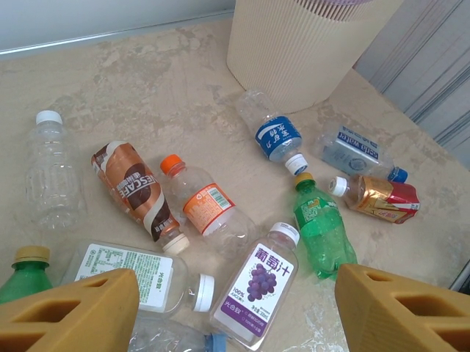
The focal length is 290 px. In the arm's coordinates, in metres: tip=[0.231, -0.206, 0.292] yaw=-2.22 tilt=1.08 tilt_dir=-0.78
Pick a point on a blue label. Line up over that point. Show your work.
Blue label: pixel (277, 138)
Spot straight below the gripper: (177, 342)
Error right in the picture: about 0.120 m
Error up in the picture: about 0.273 m
Picture right, in the arm's axes = (cos(yaw), sin(yaw)) = (cos(-2.22), sin(-2.22)) = (-0.605, -0.797)
Picture up, in the arm's axes = (-sin(yaw), cos(yaw)) = (0.797, -0.605)
Move = error right * picture right + error up * picture up = 0.120 * (-0.605, -0.797) + 0.273 * (0.797, -0.605) = (0.145, -0.261) m
New position = tip + move = (0.231, -0.206) + (0.145, -0.261) = (0.376, -0.467) m
Distance to move = sqrt(0.145^2 + (-0.261)^2) = 0.299 m
Lined up before the move (within 0.02 m)? 0.299 >= 0.02, so no
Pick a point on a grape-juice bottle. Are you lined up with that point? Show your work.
Grape-juice bottle: pixel (261, 282)
Spot straight below the gripper: (177, 342)
Error right in the picture: about 0.090 m
Error up in the picture: about 0.062 m
Picture right, in the arm's axes = (cos(yaw), sin(yaw)) = (cos(-2.22), sin(-2.22)) = (-0.605, -0.797)
Picture up, in the arm's axes = (-sin(yaw), cos(yaw)) = (0.797, -0.605)
Move = error right * picture right + error up * picture up = 0.090 * (-0.605, -0.797) + 0.062 * (0.797, -0.605) = (-0.005, -0.109) m
New position = tip + move = (0.231, -0.206) + (-0.005, -0.109) = (0.226, -0.315) m
Distance to move = sqrt((-0.005)^2 + (-0.109)^2) = 0.109 m
Lined up (within 0.02 m)? 0.109 >= 0.02, so no
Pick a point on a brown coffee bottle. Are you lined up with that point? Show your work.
Brown coffee bottle: pixel (132, 187)
Spot straight below the gripper: (177, 342)
Error right in the picture: about -0.073 m
Error up in the picture: about 0.158 m
Picture right, in the arm's axes = (cos(yaw), sin(yaw)) = (cos(-2.22), sin(-2.22)) = (-0.605, -0.797)
Picture up, in the arm's axes = (-sin(yaw), cos(yaw)) = (0.797, -0.605)
Move = error right * picture right + error up * picture up = -0.073 * (-0.605, -0.797) + 0.158 * (0.797, -0.605) = (0.170, -0.037) m
New position = tip + move = (0.231, -0.206) + (0.170, -0.037) = (0.401, -0.243) m
Distance to move = sqrt(0.170^2 + (-0.037)^2) = 0.174 m
Lined up (within 0.02 m)? 0.174 >= 0.02, so no
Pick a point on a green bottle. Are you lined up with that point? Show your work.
Green bottle: pixel (323, 227)
Spot straight below the gripper: (177, 342)
Error right in the picture: about 0.174 m
Error up in the picture: about 0.133 m
Picture right, in the arm's axes = (cos(yaw), sin(yaw)) = (cos(-2.22), sin(-2.22)) = (-0.605, -0.797)
Picture up, in the arm's axes = (-sin(yaw), cos(yaw)) = (0.797, -0.605)
Move = error right * picture right + error up * picture up = 0.174 * (-0.605, -0.797) + 0.133 * (0.797, -0.605) = (0.001, -0.219) m
New position = tip + move = (0.231, -0.206) + (0.001, -0.219) = (0.232, -0.425) m
Distance to move = sqrt(0.001^2 + (-0.219)^2) = 0.219 m
Lined up (within 0.02 m)? 0.219 >= 0.02, so no
